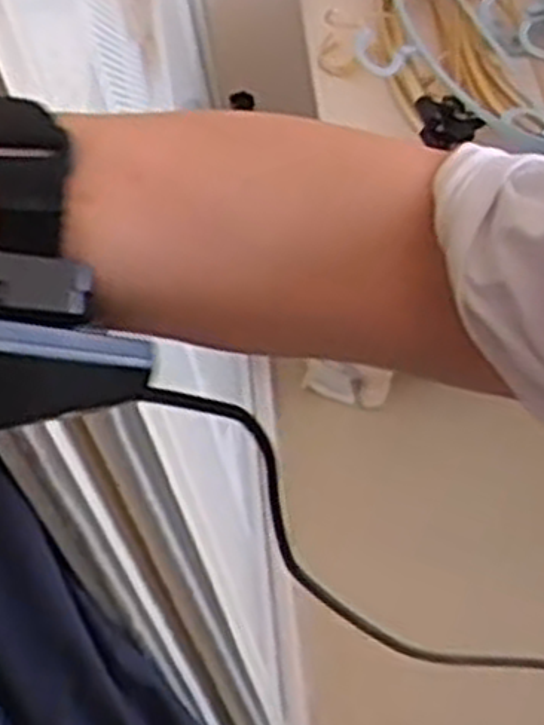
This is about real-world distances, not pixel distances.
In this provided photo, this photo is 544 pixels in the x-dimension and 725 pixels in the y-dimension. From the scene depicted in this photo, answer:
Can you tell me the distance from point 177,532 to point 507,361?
1.315ft

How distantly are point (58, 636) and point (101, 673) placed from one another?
2.44 inches

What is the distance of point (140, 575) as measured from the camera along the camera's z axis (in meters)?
0.72

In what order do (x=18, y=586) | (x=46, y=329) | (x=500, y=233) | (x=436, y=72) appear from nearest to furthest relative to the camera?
(x=46, y=329)
(x=500, y=233)
(x=18, y=586)
(x=436, y=72)

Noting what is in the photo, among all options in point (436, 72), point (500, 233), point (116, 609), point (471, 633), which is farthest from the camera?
point (471, 633)

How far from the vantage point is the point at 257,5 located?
5.202 feet

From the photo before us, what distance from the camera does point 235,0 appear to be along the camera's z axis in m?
1.58

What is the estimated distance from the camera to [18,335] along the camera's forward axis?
0.29m

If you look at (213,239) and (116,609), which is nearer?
(213,239)

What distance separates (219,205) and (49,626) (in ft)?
1.32

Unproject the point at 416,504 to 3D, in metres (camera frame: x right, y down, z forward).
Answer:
(0.176, 0.169, 1.315)

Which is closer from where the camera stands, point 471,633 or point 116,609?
point 116,609

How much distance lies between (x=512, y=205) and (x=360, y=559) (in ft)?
3.47

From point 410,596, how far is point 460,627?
0.08 m

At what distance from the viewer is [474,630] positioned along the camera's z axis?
1.37 m

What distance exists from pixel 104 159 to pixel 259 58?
4.403 feet

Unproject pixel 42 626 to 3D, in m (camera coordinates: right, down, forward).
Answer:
(-0.129, 0.148, 0.649)

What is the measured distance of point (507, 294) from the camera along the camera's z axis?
1.050 ft

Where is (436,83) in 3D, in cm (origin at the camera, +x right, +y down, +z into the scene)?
(19.6, -33.3, 124.3)

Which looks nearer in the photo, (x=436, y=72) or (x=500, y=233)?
(x=500, y=233)

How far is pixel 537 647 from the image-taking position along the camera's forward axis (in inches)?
53.96

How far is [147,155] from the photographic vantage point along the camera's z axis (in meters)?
0.31

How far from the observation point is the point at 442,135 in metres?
1.20
